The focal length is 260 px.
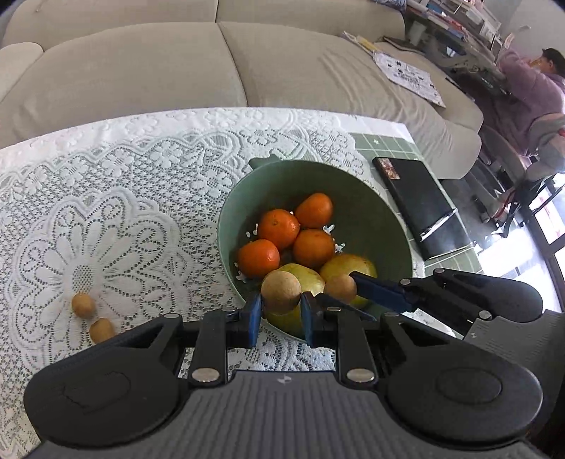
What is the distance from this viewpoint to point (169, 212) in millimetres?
298

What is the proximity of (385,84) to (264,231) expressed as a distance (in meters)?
0.703

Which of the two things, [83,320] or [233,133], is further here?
[233,133]

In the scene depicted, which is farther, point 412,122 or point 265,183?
point 412,122

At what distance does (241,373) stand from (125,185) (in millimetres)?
325

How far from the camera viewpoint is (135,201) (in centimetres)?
29.2

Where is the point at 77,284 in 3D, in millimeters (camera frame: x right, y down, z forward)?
(-228, 53, 221)

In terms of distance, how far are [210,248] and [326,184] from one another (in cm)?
15.2

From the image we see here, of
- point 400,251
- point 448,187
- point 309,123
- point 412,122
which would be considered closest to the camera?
point 400,251

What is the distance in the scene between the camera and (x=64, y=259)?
228mm

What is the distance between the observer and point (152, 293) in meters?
0.246

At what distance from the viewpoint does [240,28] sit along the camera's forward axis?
686 mm

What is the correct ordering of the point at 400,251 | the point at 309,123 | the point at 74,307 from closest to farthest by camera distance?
the point at 74,307 < the point at 400,251 < the point at 309,123

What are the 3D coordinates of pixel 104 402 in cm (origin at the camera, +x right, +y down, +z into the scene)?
(-4.2, 4.0, 4.2)

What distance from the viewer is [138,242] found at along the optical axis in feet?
0.880

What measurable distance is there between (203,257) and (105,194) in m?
0.163

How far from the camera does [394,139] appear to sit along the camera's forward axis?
531mm

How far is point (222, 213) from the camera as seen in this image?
0.722ft

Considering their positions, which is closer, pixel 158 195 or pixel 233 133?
pixel 158 195

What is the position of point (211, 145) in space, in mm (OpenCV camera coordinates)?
(-109, -136, 370)

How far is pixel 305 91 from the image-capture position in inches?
21.25

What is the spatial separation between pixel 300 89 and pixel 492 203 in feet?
4.284

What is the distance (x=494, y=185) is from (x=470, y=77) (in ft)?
2.350
